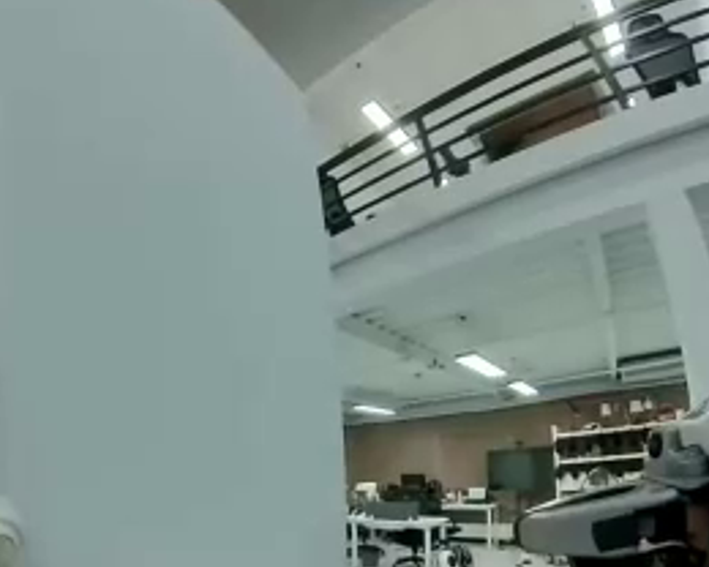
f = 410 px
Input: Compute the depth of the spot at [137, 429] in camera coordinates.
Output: The camera is 350 millimetres from the spot at [137, 429].
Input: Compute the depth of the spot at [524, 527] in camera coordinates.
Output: The camera is 258 millimetres from the spot at [524, 527].
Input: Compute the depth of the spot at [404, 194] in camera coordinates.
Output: The camera is 3399 millimetres from the spot at [404, 194].
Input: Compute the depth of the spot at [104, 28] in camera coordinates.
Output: The camera is 508 millimetres from the spot at [104, 28].
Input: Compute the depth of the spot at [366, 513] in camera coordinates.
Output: The camera is 5164 millimetres from the spot at [366, 513].
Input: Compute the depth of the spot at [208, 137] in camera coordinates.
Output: The camera is 611 millimetres from the spot at [208, 137].
